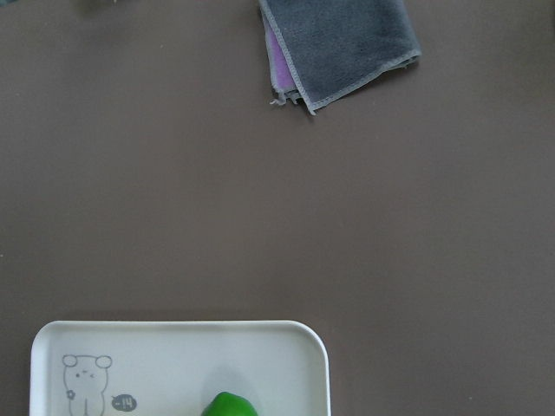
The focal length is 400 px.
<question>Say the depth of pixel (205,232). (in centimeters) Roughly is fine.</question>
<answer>It's 38cm away.</answer>
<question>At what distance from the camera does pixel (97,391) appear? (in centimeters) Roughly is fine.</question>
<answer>Depth: 40cm.</answer>
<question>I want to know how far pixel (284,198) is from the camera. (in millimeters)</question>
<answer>Estimated at 367mm.</answer>
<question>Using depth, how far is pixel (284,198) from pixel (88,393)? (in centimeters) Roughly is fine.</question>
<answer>Looks like 28cm.</answer>
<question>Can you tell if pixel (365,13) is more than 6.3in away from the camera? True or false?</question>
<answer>True</answer>
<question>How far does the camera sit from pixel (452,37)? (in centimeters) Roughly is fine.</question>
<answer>Close to 34cm.</answer>
